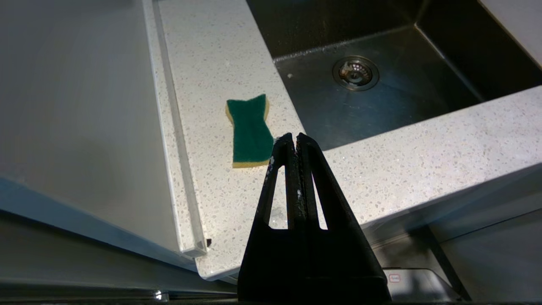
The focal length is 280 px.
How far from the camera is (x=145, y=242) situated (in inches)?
7.85

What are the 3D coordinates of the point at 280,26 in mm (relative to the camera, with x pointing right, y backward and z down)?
(20, -644, -303)

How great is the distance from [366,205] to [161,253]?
22.1 cm

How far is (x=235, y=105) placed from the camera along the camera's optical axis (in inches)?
14.39

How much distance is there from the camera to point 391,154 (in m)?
0.35

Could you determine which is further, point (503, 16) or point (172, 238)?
point (503, 16)

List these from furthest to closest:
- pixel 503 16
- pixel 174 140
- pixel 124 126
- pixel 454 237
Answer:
1. pixel 454 237
2. pixel 503 16
3. pixel 174 140
4. pixel 124 126

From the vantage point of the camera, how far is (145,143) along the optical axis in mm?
252

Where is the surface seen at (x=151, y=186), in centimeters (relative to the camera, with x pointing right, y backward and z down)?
(-10.4, -23.7, 2.6)

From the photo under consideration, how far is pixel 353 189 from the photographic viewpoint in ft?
1.07

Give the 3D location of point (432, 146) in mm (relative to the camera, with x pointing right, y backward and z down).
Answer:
(209, -356, -12)

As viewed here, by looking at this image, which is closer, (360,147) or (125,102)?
(125,102)

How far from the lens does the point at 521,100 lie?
15.64 inches

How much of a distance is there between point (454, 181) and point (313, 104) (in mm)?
382

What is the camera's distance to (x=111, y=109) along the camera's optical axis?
0.672ft

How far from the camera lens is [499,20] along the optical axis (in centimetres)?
52.2

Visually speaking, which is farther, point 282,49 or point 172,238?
point 282,49

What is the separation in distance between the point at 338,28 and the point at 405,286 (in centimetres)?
74.8

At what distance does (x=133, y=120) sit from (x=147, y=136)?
0.084 ft

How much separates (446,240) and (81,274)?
108.0 cm

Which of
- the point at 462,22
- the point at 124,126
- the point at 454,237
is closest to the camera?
the point at 124,126

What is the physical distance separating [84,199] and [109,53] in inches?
6.11

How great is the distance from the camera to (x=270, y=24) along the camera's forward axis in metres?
0.63
